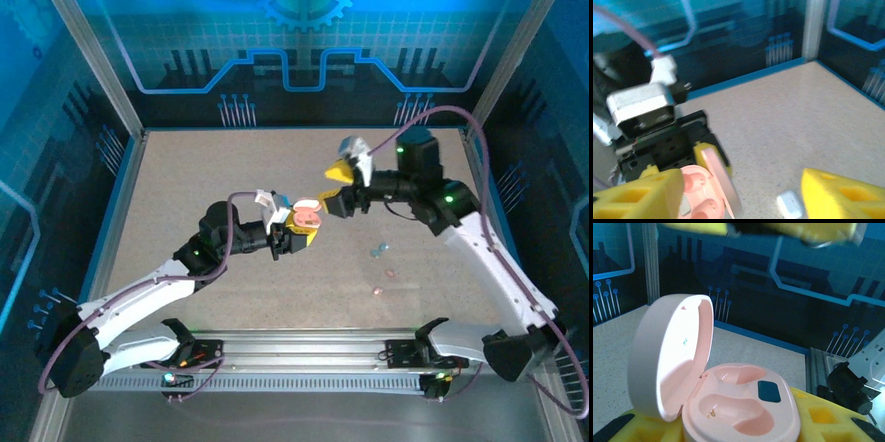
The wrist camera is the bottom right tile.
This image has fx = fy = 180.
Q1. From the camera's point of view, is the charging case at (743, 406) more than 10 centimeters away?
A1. no

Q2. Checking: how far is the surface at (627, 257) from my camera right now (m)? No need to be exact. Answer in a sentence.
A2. The surface at (627, 257) appears at a camera distance of 0.65 meters.

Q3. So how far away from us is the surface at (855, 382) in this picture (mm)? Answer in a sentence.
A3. From the lens, the surface at (855, 382) is about 342 millimeters away.

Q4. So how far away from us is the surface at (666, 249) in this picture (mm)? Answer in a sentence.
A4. Seen from the camera, the surface at (666, 249) lies at a depth of 714 millimeters.

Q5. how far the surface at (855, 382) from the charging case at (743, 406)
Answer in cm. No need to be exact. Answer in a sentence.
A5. The charging case at (743, 406) lies at a distance from the surface at (855, 382) of about 36 centimeters.

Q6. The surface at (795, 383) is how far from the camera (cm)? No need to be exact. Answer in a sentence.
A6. The z-distance from the camera to the surface at (795, 383) is 52 centimeters.

